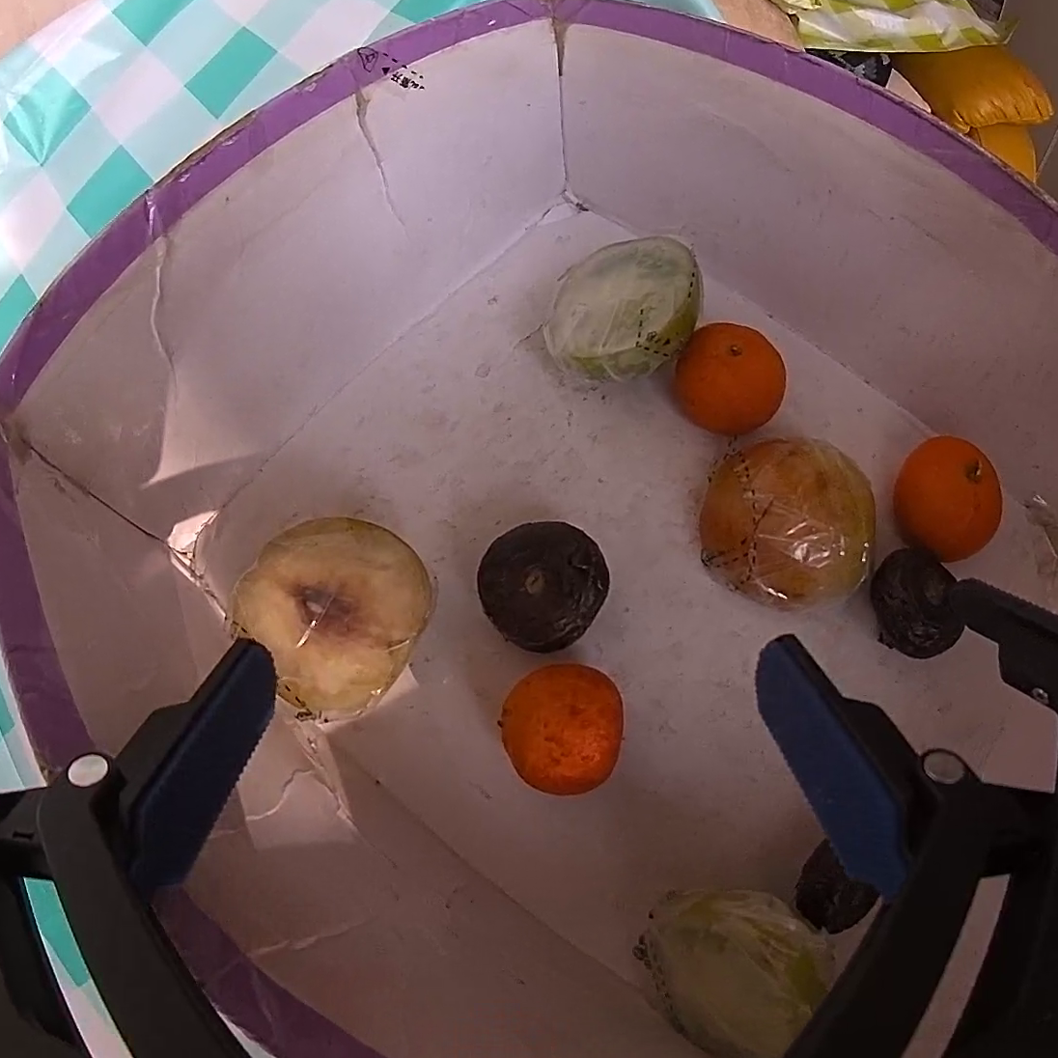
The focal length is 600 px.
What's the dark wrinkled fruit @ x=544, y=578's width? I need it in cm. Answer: 3.8 centimeters.
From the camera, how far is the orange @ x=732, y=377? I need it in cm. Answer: 18.8 centimeters.
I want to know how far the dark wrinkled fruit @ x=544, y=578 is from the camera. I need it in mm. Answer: 170 millimeters.
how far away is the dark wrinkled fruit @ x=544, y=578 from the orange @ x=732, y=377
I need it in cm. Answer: 9.1 centimeters.
